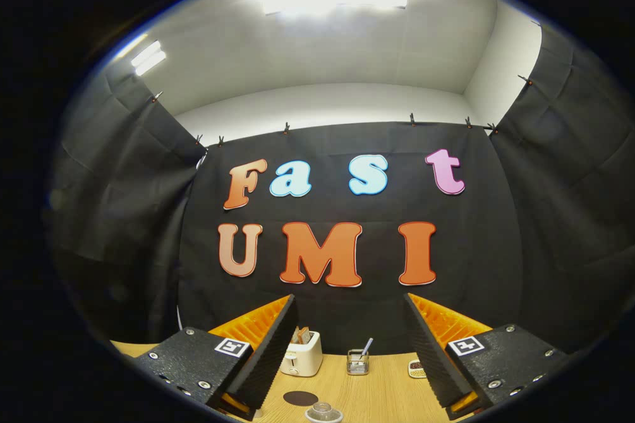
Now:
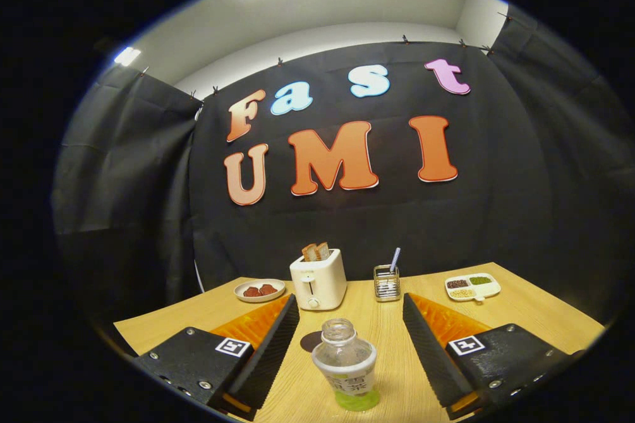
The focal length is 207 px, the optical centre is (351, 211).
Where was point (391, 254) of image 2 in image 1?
[364, 341]
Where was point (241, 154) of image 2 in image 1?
[235, 227]
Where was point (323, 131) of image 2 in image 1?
[317, 226]
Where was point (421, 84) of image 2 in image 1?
[418, 183]
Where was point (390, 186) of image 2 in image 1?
[372, 286]
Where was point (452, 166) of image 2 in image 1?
[431, 271]
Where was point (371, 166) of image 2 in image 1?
[356, 268]
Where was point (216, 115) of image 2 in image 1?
[217, 173]
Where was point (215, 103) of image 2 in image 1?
[218, 157]
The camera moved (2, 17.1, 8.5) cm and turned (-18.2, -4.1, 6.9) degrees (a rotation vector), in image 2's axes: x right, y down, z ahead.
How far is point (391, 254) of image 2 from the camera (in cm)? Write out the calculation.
Same point in image 1: (364, 341)
Lens distortion: too large to triangulate
Depth by eye ≈ 72.1 cm
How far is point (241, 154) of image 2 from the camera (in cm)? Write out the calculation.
Same point in image 1: (235, 227)
Lens distortion: too large to triangulate
Depth by eye ≈ 88.2 cm
